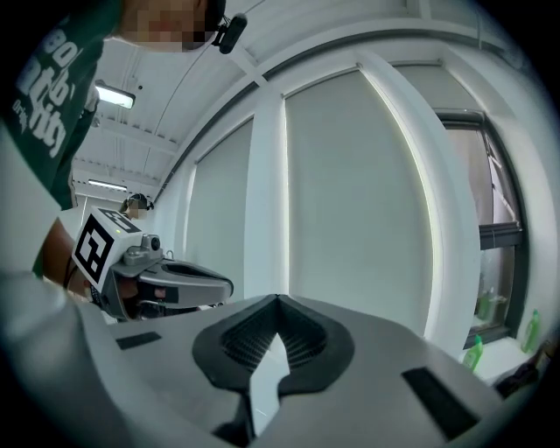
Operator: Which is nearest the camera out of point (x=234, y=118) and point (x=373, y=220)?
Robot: point (x=373, y=220)
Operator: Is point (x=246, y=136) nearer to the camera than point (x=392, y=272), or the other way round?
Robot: point (x=392, y=272)
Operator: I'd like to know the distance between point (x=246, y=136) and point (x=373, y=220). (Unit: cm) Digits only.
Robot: 128.3
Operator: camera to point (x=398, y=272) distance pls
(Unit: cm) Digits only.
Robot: 46.9
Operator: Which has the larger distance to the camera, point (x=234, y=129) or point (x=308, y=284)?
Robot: point (x=234, y=129)
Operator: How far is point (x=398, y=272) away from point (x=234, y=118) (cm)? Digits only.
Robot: 187.8
